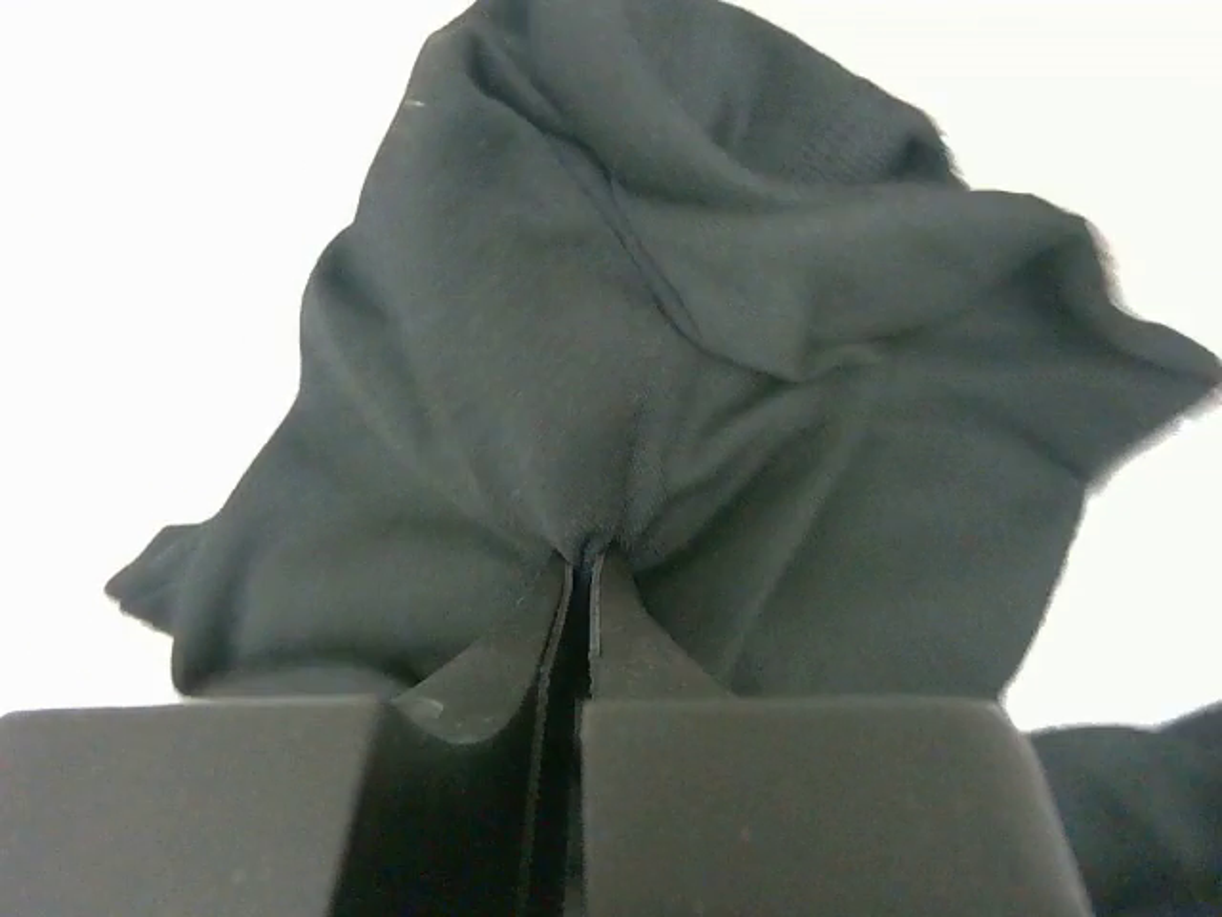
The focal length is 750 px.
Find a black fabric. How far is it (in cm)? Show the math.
Location: (669, 295)
Endpoints: (318, 264), (1012, 672)
Apparent span = sqrt((1012 - 318)^2 + (672 - 264)^2) = 805 px
Actual span ≈ 17.2 cm
Distance from the camera = focal length * actual span / apparent span = 750 * 17.2 / 805 = 16.0 cm
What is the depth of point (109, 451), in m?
0.231
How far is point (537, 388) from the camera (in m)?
0.150
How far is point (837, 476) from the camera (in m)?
0.153
